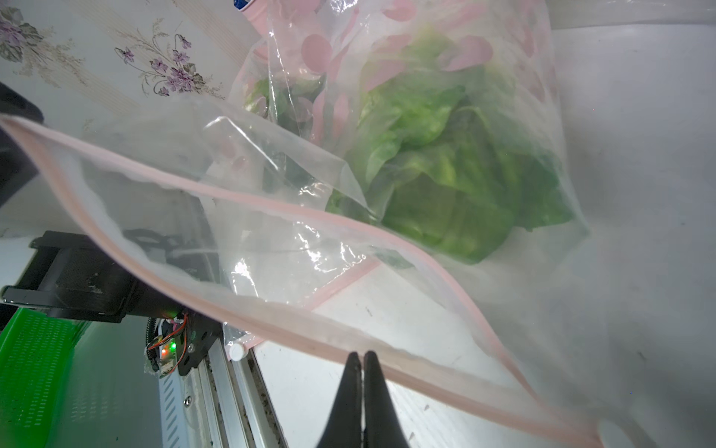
is the point at column 439, row 306 further away than 0.1 m from cam

Yes

How far away does the point at column 584, row 59 sit from the point where this was shot?

0.181 m

please estimate depth for the point at column 239, row 423

0.234 m

What depth does the camera see the point at column 499, row 367 at?

0.145 m

